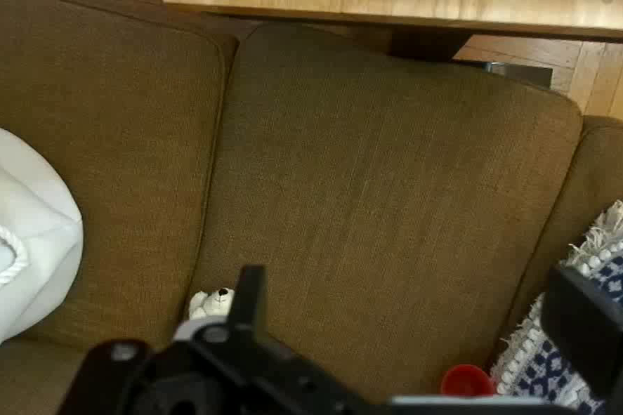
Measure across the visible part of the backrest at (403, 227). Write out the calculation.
Real span ≈ 52.7 cm
Edge pixels: (213, 171), (525, 264)
Span in pixels = √((525 - 213)² + (264 - 171)²) = 326 px
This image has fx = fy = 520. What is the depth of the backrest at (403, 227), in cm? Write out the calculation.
Depth = focal length · real span / span in pixels = 520 · 52.7 / 326 = 84.1 cm
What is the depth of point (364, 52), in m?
0.800
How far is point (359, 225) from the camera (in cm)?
82.8
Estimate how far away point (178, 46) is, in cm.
81.2
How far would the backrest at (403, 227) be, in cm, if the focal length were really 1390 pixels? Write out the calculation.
Depth = focal length · real span / span in pixels = 1390 · 52.7 / 326 = 224.7 cm
